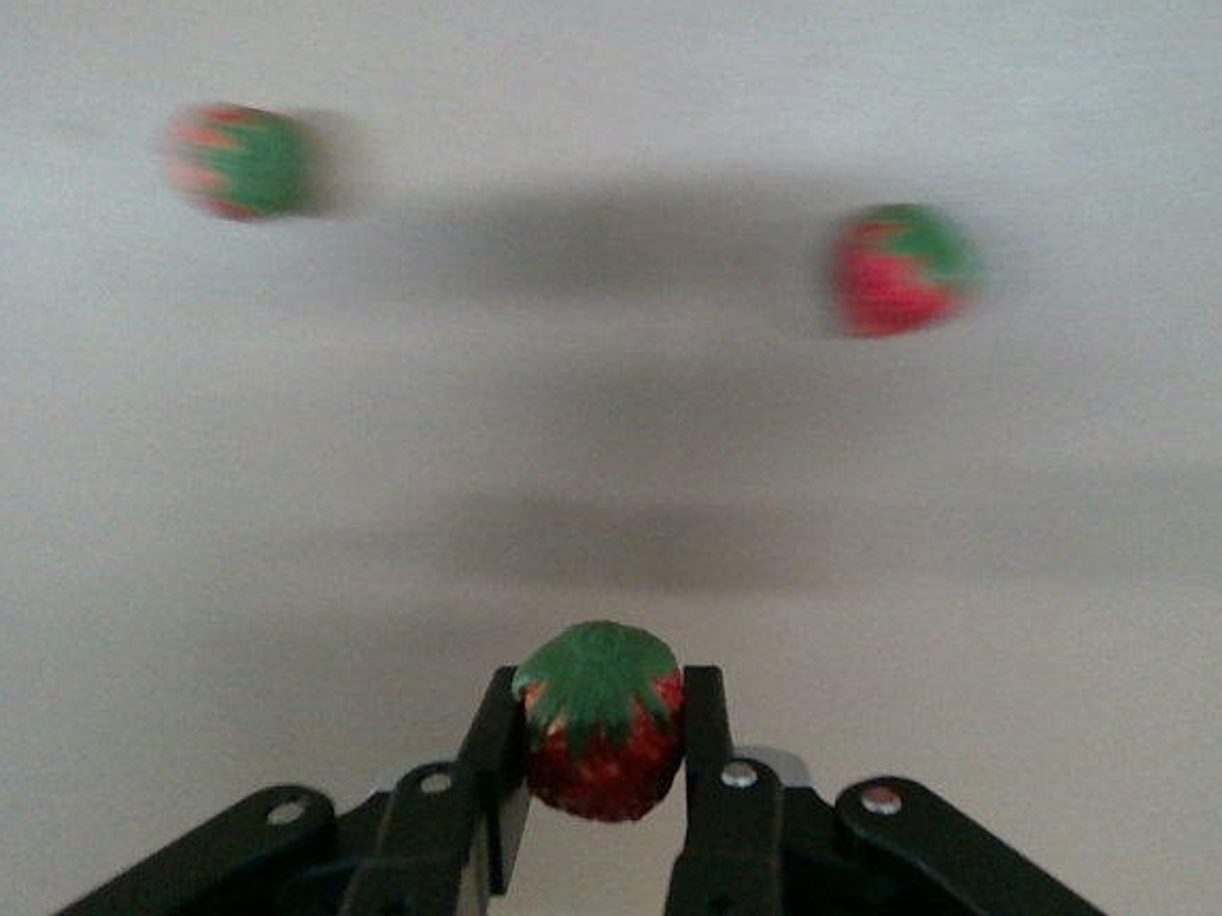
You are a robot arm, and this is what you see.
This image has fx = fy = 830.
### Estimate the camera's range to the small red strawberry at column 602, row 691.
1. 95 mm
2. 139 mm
2

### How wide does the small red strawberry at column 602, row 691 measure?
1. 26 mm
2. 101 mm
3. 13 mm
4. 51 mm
1

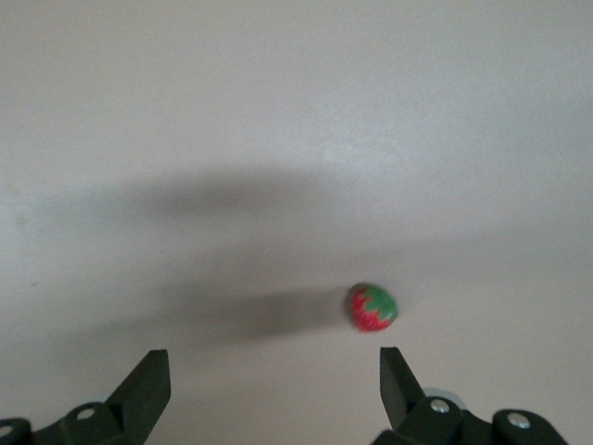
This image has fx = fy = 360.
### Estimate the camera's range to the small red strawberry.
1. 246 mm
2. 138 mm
1

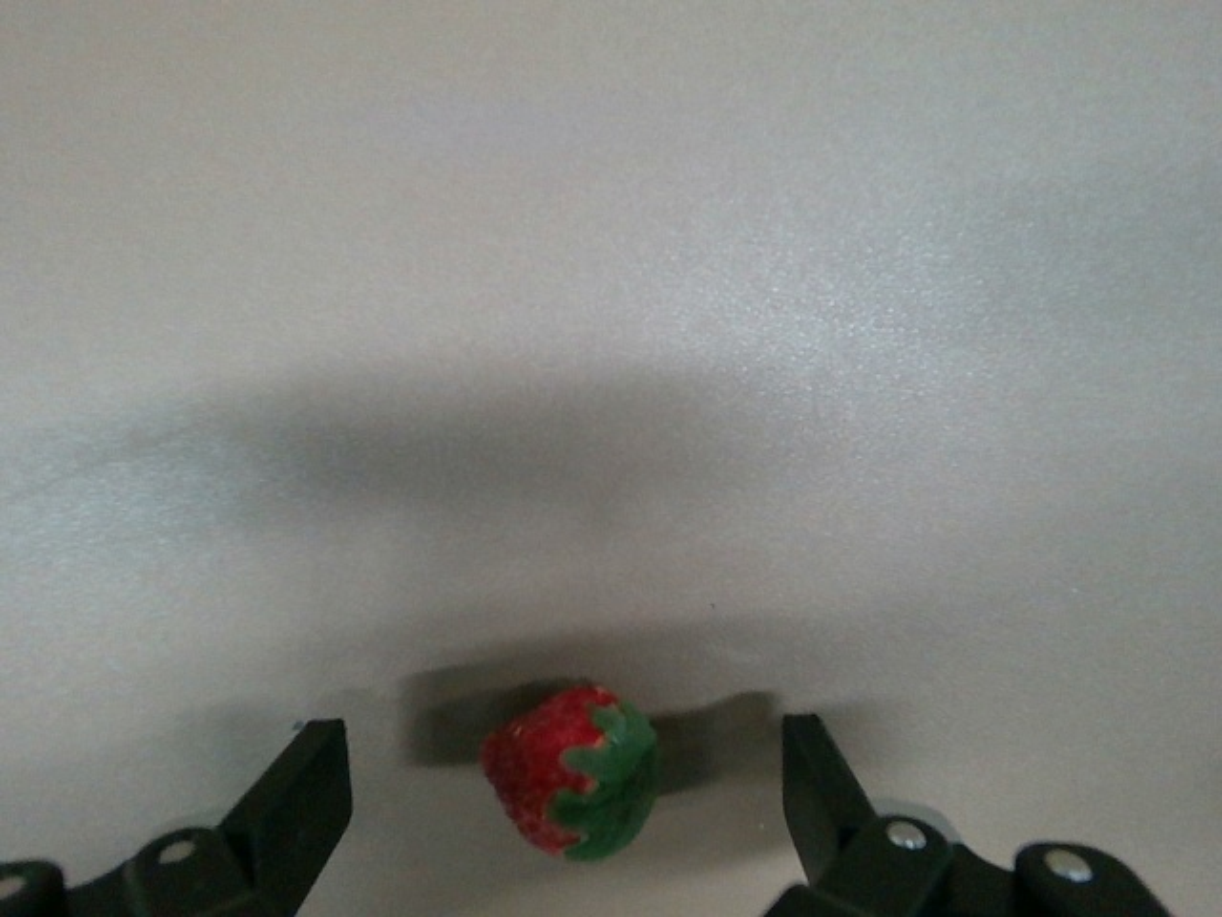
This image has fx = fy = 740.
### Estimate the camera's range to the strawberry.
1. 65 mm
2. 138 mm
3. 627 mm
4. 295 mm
2

